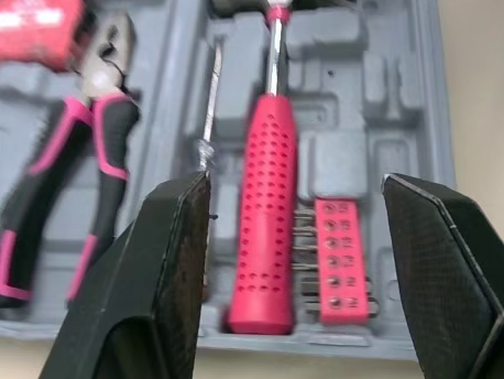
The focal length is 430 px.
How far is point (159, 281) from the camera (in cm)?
6.0
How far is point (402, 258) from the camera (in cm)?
9.6
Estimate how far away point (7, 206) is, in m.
0.188
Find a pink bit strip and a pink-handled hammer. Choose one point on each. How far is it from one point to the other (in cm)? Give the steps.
Pink bit strip: at (338, 258), depth ≈ 15.8 cm
Pink-handled hammer: at (266, 182), depth ≈ 17.3 cm
Offset across the image ≈ 3.9 cm
Depth offset = 17.3 − 15.8 = 1.5 cm
Total distance = √(offset across the image² + depth offset²) = √(3.9² + 1.5²) = 4.2 cm
